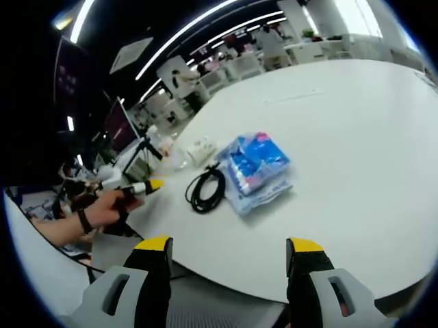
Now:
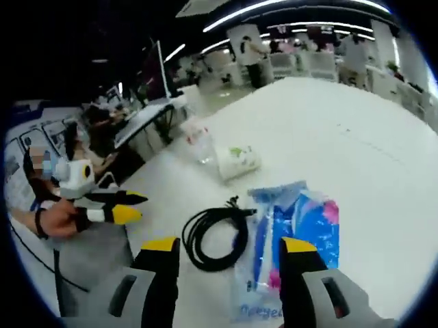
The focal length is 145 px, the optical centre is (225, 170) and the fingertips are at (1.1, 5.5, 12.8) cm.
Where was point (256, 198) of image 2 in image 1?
[220, 159]
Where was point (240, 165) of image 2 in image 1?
[203, 149]
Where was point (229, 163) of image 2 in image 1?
[196, 150]
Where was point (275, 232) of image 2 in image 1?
[238, 165]
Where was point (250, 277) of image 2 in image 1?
[238, 193]
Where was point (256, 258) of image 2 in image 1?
[235, 183]
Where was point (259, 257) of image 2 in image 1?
[236, 180]
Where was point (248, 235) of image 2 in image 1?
[225, 176]
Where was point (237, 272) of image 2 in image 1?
[229, 196]
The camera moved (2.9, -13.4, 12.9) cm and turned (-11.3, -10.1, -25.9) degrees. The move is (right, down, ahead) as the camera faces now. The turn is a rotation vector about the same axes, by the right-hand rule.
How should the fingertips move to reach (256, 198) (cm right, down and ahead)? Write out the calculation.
Match in image 1: (220, 159)
Lens distortion: small
Corrected for the turn = (220, 159) rotated by (11.3, 10.1, 25.9) degrees = (257, 135)
Shift in y = 135 - 198 = -63 px
Pixels from centre = 135 - 170 = -35 px
Depth = (focal length * move down - pixels from centre * move ahead) / shift = (145 * (-13.4) - (-35) * 12.9) / (-63) = (-1943 - (-451.5)) / (-63) = -1491.5 / (-63) = 23.7 cm
Right of the camera ~ 5.2 cm
Down from the camera ~ 4.8 cm
From the fingertips = (right, down, depth) - fingertips = (5.2, 4.8, 23.7) - (1.1, 5.5, 12.8) = (4.1, -0.7, 10.9) cm
Would closing now pinch that exact spot? no
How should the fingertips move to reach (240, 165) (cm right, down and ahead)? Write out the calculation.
Match in image 1: (203, 149)
Lens distortion: small
Corrected for the turn = (203, 149) rotated by (11.3, 10.1, 25.9) degrees = (246, 117)
Shift in y = 117 - 165 = -48 px
Pixels from centre = 117 - 170 = -53 px
Depth = (focal length * move down - pixels from centre * move ahead) / shift = (145 * (-13.4) - (-53) * 12.9) / (-48) = (-1943 - (-683.7)) / (-48) = -1259.3 / (-48) = 26.2 cm
Right of the camera = (x - centre x) * depth / focal length = (240 - 225) * 26.2 / 145 = 2.7 cm
Down from the camera = (y - centre y) * depth / focal length = (165 - 170) * 26.2 / 145 = -0.9 cm
From the fingertips = (right, down, depth) - fingertips = (2.7, -0.9, 26.2) - (1.1, 5.5, 12.8) = (1.6, -6.4, 13.4) cm
Would closing now pinch that exact spot? no
